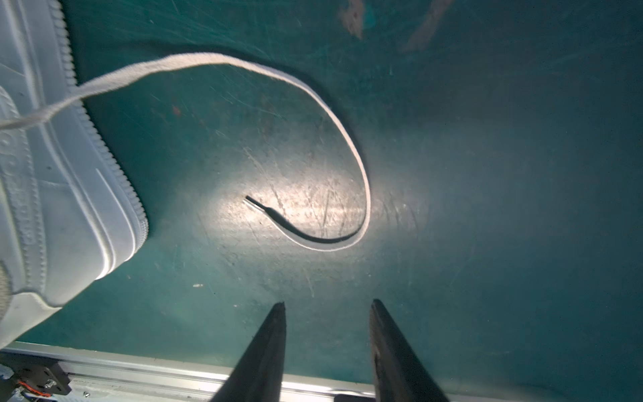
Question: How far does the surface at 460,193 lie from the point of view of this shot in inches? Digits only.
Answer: 6.3

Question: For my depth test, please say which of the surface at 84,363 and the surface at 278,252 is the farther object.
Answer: surface at 84,363

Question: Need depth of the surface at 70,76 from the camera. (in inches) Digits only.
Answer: 6.3

